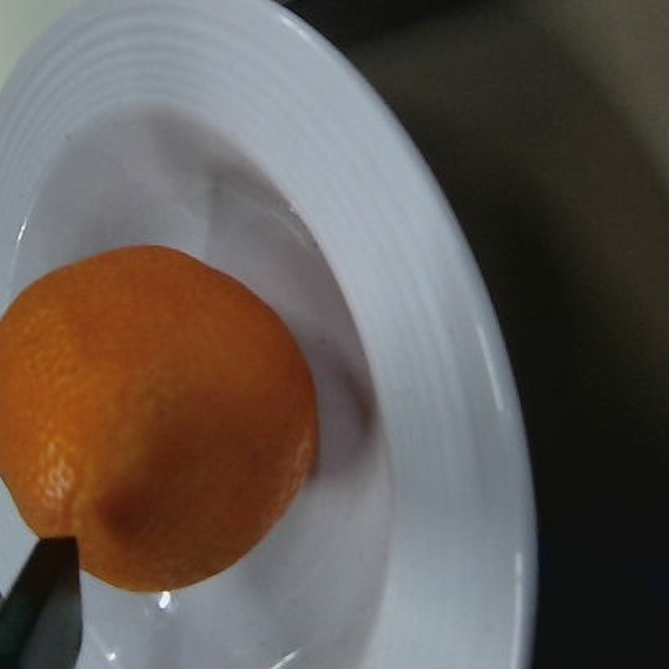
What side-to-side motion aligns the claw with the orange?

Left by 3.1 centimetres.

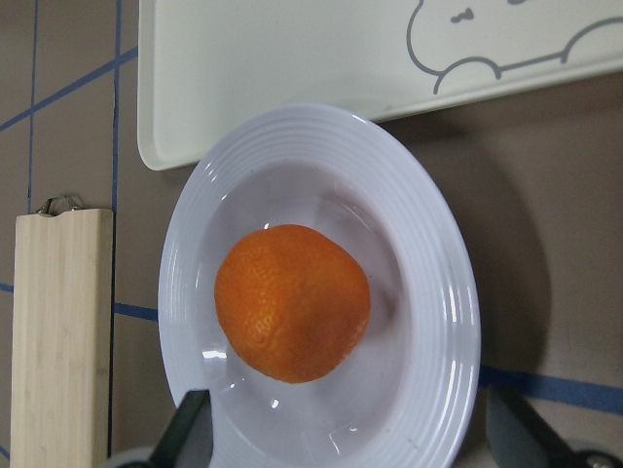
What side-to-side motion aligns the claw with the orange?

Left by 2.1 centimetres.

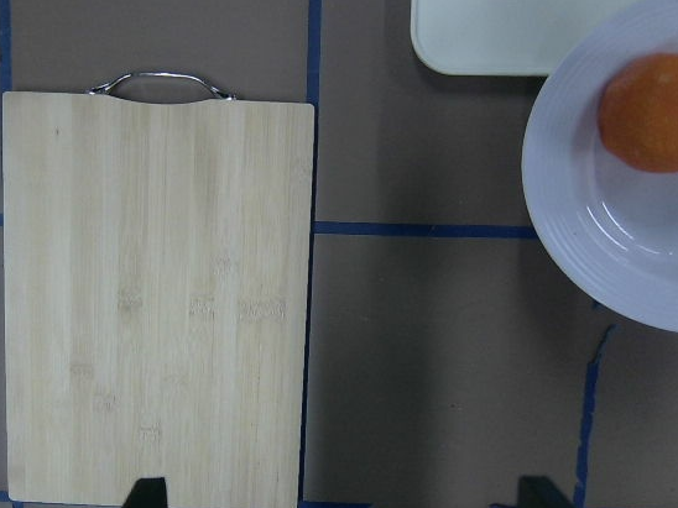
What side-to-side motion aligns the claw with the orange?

Right by 21.0 centimetres.

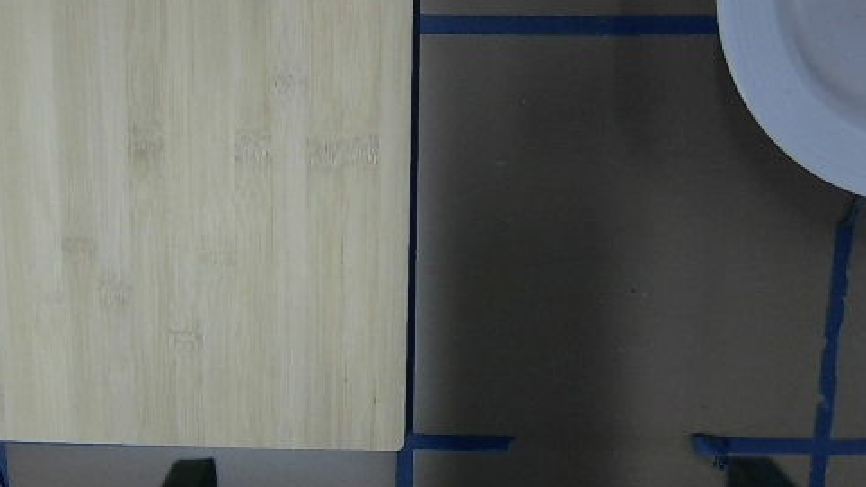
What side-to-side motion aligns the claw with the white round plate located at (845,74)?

Right by 21.8 centimetres.

